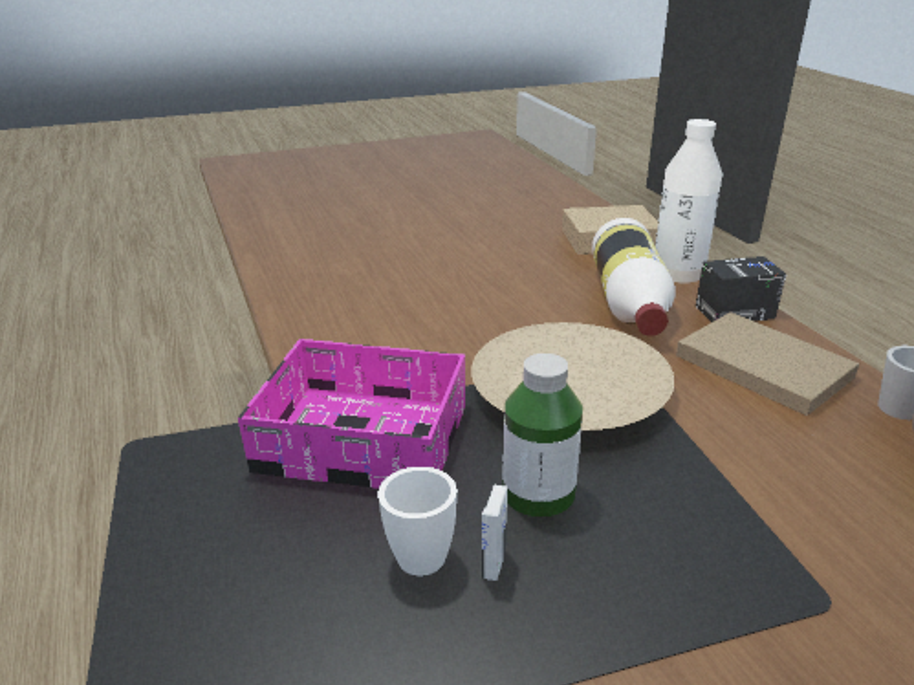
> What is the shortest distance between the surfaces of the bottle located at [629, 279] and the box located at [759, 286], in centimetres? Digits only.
3.7
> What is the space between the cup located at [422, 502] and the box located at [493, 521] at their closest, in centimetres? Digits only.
1.9
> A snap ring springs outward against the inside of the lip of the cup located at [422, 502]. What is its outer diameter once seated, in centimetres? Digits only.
4.2
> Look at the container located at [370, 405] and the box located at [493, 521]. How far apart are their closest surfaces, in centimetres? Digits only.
7.0
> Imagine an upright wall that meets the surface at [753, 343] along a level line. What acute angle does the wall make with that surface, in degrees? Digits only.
90
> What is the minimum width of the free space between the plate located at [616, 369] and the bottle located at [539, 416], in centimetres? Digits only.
2.8
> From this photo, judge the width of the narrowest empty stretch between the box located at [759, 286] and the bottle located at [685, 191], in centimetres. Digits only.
5.9
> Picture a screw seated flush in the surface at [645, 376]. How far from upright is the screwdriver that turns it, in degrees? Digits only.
25
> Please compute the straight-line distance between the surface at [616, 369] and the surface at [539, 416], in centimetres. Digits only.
22.9
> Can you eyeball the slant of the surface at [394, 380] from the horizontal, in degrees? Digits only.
90
